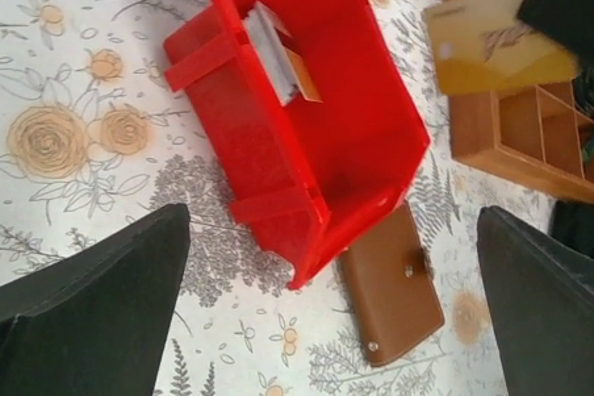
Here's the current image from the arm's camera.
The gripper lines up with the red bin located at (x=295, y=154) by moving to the left.
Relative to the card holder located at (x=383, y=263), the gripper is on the left.
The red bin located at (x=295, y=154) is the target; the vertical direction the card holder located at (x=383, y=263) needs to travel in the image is up.
